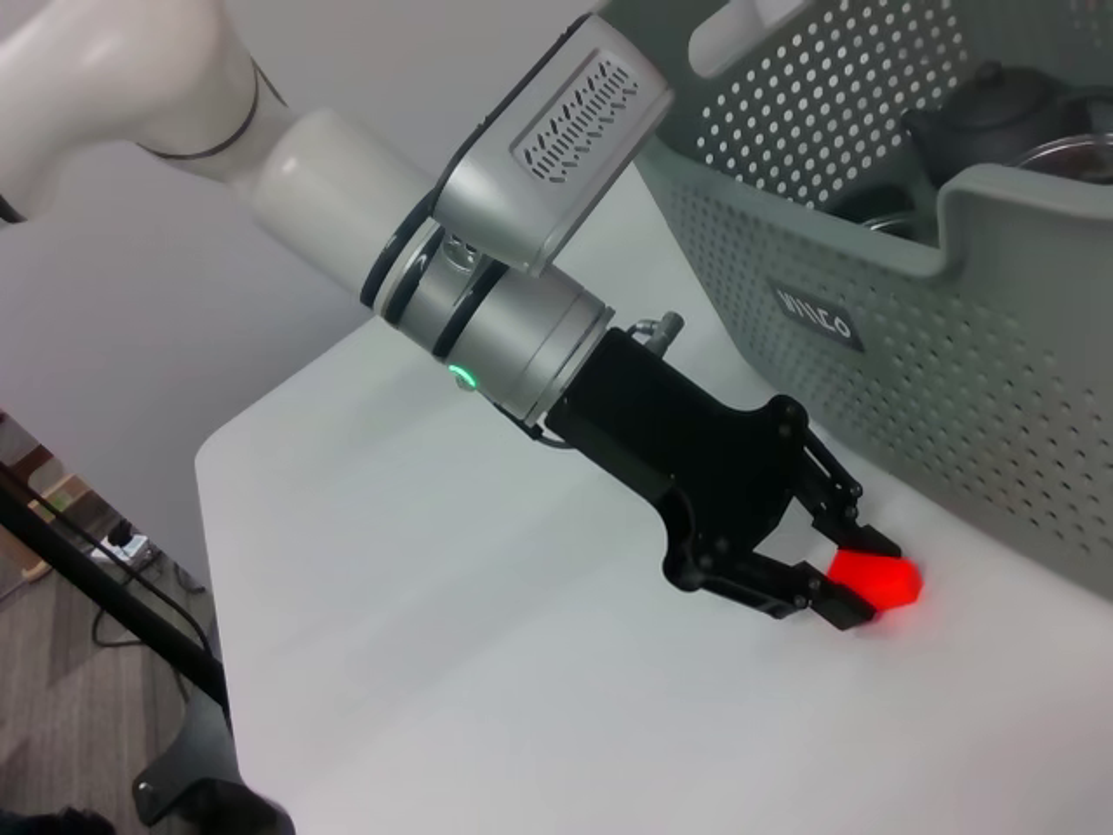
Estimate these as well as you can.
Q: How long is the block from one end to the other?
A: 1.4 in
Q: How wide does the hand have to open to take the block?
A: 0.8 in
